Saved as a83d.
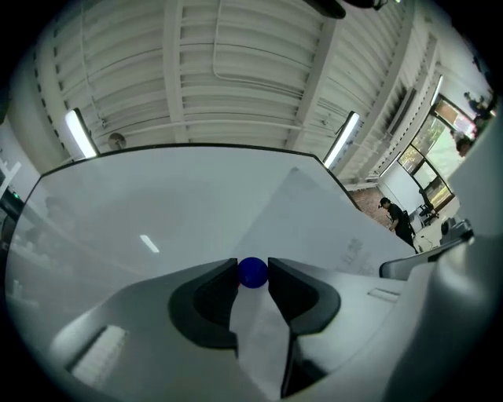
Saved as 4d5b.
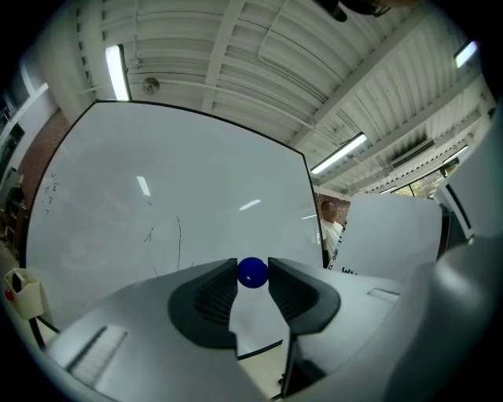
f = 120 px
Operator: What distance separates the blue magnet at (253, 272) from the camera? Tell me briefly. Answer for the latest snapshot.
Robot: 9.3 cm, roughly.
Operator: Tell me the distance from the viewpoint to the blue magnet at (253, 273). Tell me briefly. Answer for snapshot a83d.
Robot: 9.0 cm.
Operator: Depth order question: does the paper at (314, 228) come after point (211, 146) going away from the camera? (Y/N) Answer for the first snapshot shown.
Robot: N
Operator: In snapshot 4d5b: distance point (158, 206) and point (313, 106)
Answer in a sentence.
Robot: My estimate is 200.8 cm.
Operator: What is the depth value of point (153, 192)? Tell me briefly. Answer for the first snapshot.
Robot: Close to 16.8 cm.
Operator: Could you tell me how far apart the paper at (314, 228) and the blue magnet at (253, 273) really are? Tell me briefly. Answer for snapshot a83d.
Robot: approx 17.5 cm
